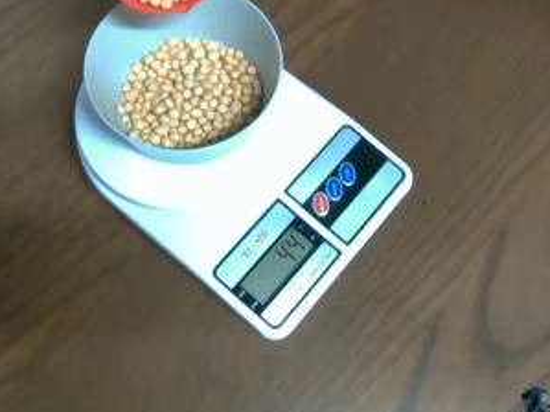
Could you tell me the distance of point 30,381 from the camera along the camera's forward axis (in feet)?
1.219

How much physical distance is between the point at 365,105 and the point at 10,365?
1.015 ft

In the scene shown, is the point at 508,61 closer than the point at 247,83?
No

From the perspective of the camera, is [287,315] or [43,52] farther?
[43,52]

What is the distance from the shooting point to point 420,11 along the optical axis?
49.0 centimetres

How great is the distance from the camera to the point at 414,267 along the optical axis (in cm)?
41.2

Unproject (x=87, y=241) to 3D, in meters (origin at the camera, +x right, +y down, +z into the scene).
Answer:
(-0.131, 0.025, 0.407)

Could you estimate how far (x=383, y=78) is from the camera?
1.526 feet

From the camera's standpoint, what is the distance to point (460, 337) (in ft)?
1.302

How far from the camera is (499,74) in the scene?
0.471 metres

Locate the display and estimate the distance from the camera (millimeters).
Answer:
[282,254], 392 millimeters

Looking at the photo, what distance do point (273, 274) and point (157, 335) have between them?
86mm

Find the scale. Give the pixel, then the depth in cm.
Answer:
[214,217], 39.4 cm

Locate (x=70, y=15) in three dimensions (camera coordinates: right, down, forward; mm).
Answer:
(-165, -153, 474)

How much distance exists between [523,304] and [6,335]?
344mm

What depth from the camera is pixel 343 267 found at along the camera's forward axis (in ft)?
1.298

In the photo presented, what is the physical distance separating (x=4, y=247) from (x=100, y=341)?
0.318 feet

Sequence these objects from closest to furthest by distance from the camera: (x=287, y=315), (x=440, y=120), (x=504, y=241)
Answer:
(x=287, y=315) → (x=504, y=241) → (x=440, y=120)

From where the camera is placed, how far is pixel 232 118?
391 mm
